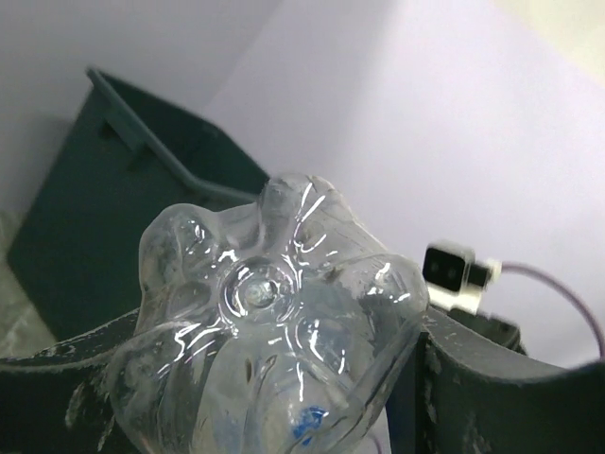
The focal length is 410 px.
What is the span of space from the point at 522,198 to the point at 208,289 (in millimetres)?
778

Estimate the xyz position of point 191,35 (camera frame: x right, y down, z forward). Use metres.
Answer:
(-0.213, -0.367, 0.786)

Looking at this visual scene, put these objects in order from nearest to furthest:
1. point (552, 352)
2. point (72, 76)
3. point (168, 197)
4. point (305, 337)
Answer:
point (305, 337), point (168, 197), point (72, 76), point (552, 352)

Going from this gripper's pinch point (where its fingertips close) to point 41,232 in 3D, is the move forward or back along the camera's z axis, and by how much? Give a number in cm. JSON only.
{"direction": "forward", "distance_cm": 46.8}

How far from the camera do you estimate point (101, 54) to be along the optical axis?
0.684 meters

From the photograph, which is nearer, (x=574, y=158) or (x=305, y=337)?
(x=305, y=337)

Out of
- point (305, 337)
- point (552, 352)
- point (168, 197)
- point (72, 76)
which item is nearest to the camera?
point (305, 337)

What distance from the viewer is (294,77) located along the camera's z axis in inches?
34.50

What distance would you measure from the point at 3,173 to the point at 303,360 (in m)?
0.811

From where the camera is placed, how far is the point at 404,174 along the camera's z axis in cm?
79.8

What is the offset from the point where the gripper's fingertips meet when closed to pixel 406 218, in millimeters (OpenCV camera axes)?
(207, -36, 646)

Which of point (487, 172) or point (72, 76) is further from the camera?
point (487, 172)

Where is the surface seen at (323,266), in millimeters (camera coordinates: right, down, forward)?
(5, 9, 93)

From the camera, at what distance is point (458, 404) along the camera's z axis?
0.195ft

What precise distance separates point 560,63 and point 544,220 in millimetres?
285

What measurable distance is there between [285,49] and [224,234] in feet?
2.887

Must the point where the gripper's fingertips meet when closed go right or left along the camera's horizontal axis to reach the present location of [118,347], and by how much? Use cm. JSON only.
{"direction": "left", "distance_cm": 3.3}

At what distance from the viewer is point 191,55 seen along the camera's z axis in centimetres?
82.1

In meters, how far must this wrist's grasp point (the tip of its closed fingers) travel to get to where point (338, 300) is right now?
0.062

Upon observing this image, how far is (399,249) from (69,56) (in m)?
0.657

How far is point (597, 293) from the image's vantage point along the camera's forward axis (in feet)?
2.307

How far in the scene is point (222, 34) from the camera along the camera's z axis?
0.837m

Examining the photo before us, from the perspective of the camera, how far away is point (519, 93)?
73.8cm

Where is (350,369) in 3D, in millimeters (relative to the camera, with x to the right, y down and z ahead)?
(10, 29, 83)

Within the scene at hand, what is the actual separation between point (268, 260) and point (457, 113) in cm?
77.5

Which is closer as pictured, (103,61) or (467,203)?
(103,61)

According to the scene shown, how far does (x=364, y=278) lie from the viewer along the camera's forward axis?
0.300 ft
